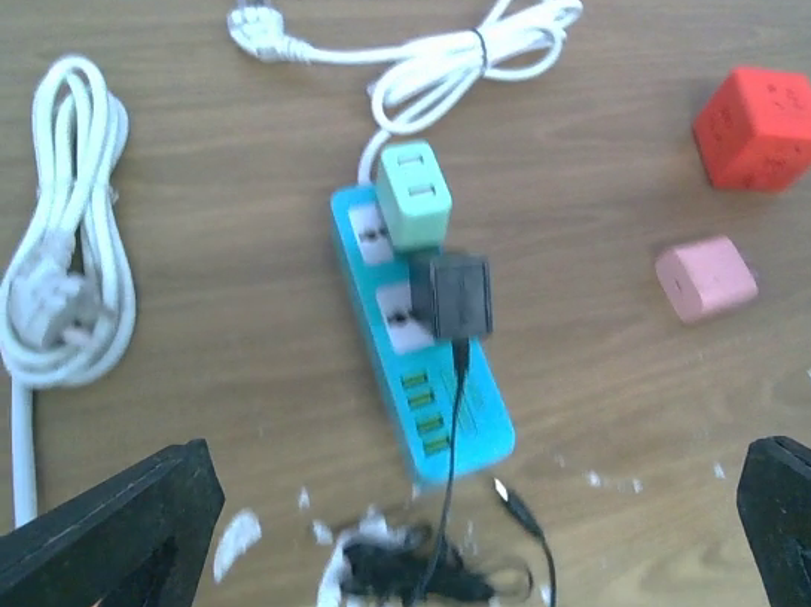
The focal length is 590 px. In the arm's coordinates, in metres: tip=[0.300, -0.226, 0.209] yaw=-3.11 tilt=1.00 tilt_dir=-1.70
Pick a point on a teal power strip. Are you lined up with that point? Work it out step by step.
Teal power strip: pixel (411, 363)
Spot straight below the gripper: (380, 562)
Gap right in the picture ~ 0.007 m
Gap up in the picture ~ 0.084 m
Picture right, in the arm's axes = (cos(yaw), sin(yaw)) = (cos(-3.11), sin(-3.11)) = (-1.000, -0.032)
Picture up, in the arm's axes = (-sin(yaw), cos(yaw)) = (0.032, -1.000)
Move = gap right * picture right + gap up * picture up = 0.007 * (-1.000, -0.032) + 0.084 * (0.032, -1.000) = (-0.004, -0.084) m
New position = tip + move = (0.300, -0.226) + (-0.004, -0.084) = (0.296, -0.310) m
Length of the move = sqrt((-0.004)**2 + (-0.084)**2) = 0.084 m
Lined up (within 0.02 m)? 0.084 >= 0.02, so no
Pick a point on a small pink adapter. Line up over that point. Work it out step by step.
Small pink adapter: pixel (706, 277)
Spot straight below the gripper: (380, 562)
Gap right in the picture ~ 0.175 m
Gap up in the picture ~ 0.149 m
Picture right, in the arm's axes = (cos(yaw), sin(yaw)) = (cos(-3.11), sin(-3.11)) = (-1.000, -0.032)
Picture up, in the arm's axes = (-sin(yaw), cos(yaw)) = (0.032, -1.000)
Move = gap right * picture right + gap up * picture up = 0.175 * (-1.000, -0.032) + 0.149 * (0.032, -1.000) = (-0.170, -0.155) m
New position = tip + move = (0.300, -0.226) + (-0.170, -0.155) = (0.130, -0.381) m
Length of the move = sqrt((-0.170)**2 + (-0.155)**2) = 0.230 m
Lined up before the move (within 0.02 m)? 0.230 >= 0.02, so no
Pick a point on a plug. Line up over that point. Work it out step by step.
Plug: pixel (414, 200)
Spot straight below the gripper: (380, 562)
Gap right in the picture ~ -0.001 m
Gap up in the picture ~ 0.144 m
Picture right, in the arm's axes = (cos(yaw), sin(yaw)) = (cos(-3.11), sin(-3.11)) = (-1.000, -0.032)
Picture up, in the arm's axes = (-sin(yaw), cos(yaw)) = (0.032, -1.000)
Move = gap right * picture right + gap up * picture up = -0.001 * (-1.000, -0.032) + 0.144 * (0.032, -1.000) = (0.006, -0.144) m
New position = tip + move = (0.300, -0.226) + (0.006, -0.144) = (0.306, -0.370) m
Length of the move = sqrt(0.006**2 + (-0.144)**2) = 0.144 m
Lined up before the move (within 0.02 m)? 0.144 >= 0.02, so no
